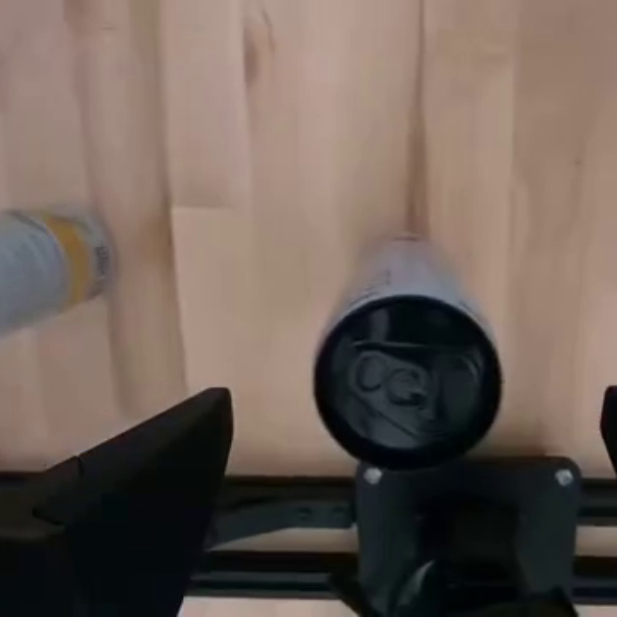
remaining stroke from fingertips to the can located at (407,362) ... 0.05 m
